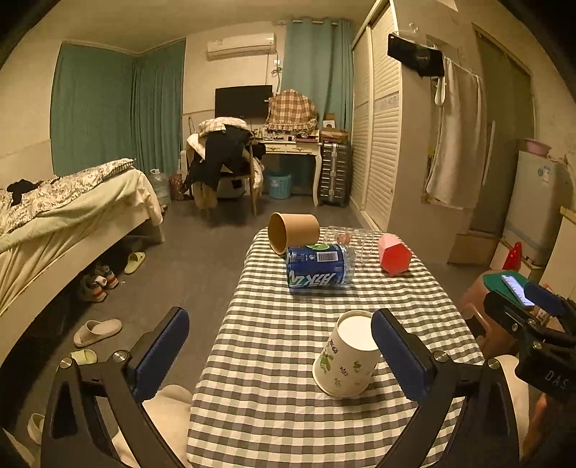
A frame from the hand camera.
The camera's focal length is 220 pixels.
| blue bottle in frame | true |
| the point at [165, 365] depth from viewpoint | 7.5 centimeters |
| the red cup camera range | 38.5 centimeters |
